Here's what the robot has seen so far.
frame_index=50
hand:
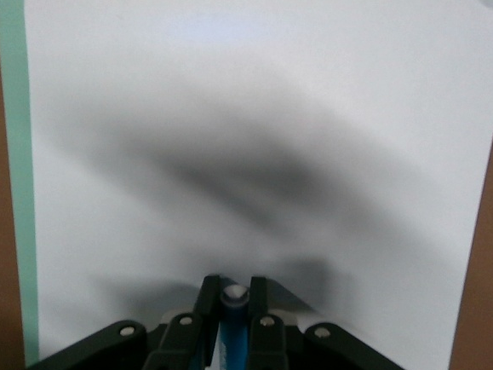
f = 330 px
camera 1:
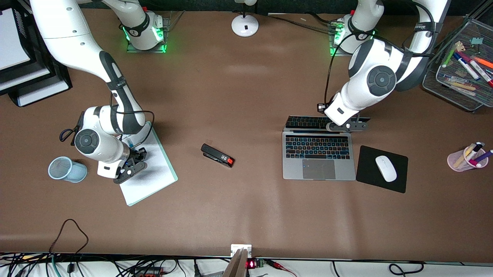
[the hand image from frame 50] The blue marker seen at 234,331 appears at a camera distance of 154 millimetres.
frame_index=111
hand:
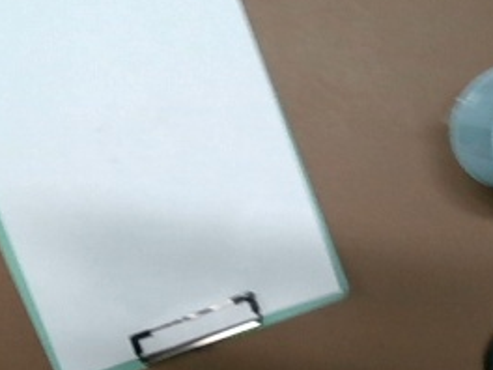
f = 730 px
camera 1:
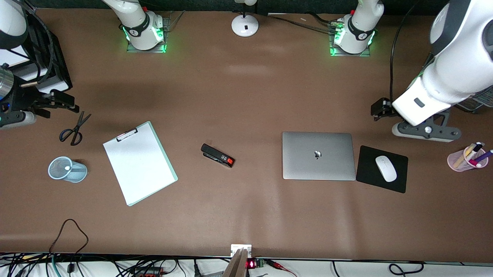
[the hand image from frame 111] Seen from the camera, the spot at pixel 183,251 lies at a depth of 507 millimetres.
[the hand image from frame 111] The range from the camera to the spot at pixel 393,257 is 507 millimetres.
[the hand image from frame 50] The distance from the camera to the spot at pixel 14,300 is 173 millimetres.
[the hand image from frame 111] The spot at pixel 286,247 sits 505 millimetres from the camera.
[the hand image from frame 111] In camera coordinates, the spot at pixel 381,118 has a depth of 500 millimetres.
